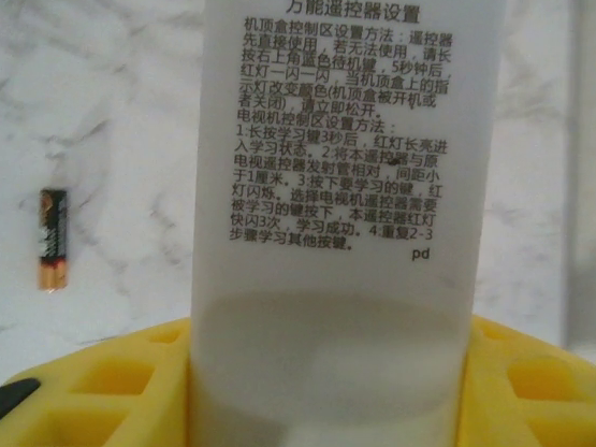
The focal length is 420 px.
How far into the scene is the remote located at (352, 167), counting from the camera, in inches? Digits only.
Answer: 2.5
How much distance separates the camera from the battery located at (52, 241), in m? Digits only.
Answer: 0.179
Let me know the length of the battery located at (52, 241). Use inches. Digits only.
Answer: 1.7
